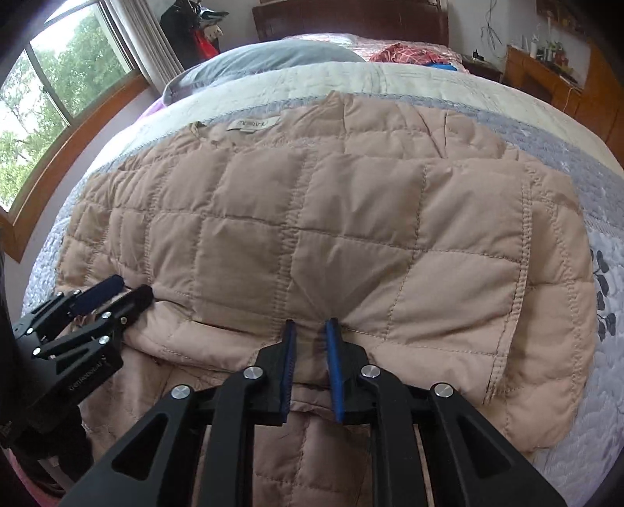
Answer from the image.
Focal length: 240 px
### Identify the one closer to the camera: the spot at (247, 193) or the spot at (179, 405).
the spot at (179, 405)

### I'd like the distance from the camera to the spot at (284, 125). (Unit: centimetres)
21.2 cm

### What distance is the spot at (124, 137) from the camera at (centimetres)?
40.9 cm

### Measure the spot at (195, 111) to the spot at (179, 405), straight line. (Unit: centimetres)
45.1 cm

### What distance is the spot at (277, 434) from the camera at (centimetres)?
9.3 cm

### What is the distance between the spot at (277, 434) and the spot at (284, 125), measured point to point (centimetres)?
25.3 cm

